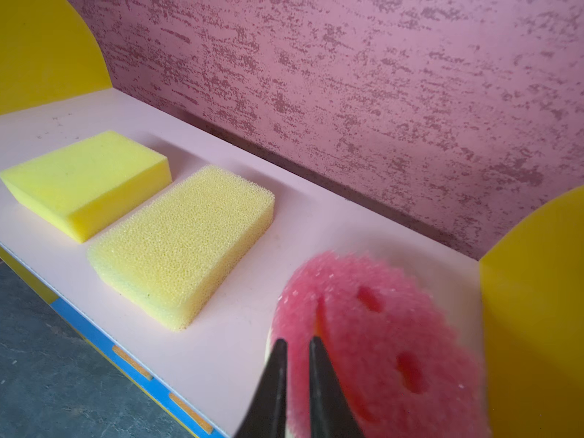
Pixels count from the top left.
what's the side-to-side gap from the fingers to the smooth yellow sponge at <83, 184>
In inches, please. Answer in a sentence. The arm's lateral step to align the jaws with the smooth yellow sponge at <83, 184> is 6 in left.
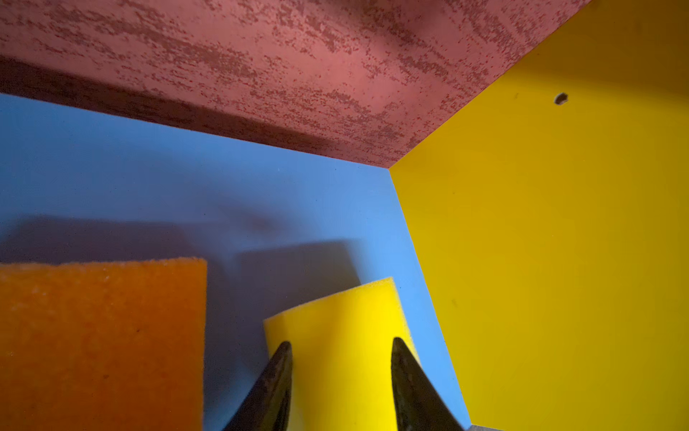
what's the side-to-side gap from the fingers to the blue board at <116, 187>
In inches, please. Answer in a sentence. The arm's lateral step to align the jaws with the blue board at <116, 187> is 4 in left.
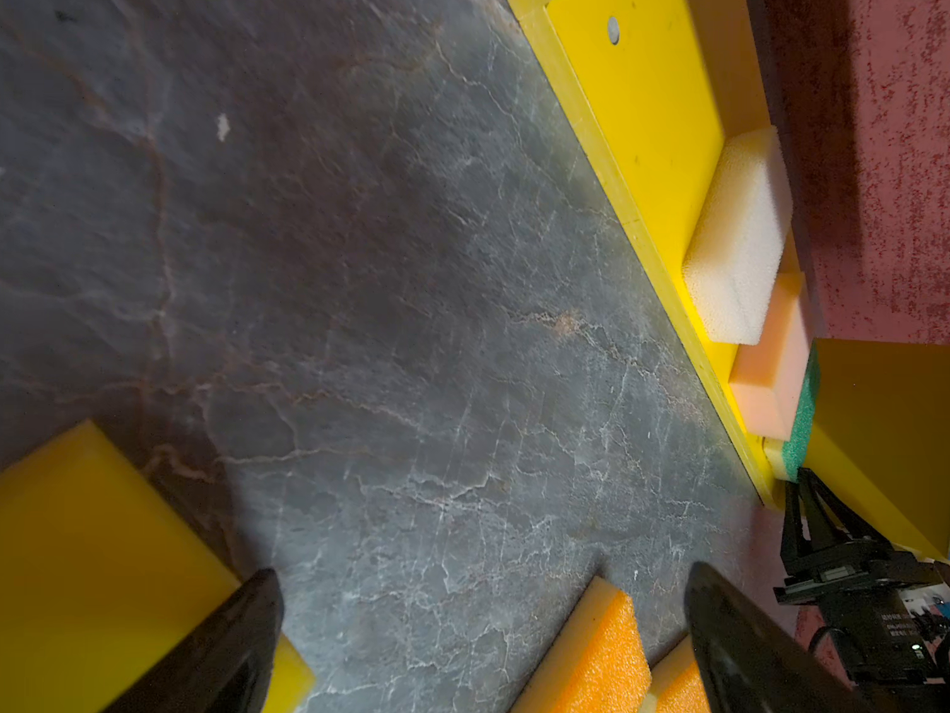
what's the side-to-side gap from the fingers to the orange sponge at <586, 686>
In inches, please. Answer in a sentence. The arm's lateral step to align the jaws with the orange sponge at <586, 686> is 2 in right.
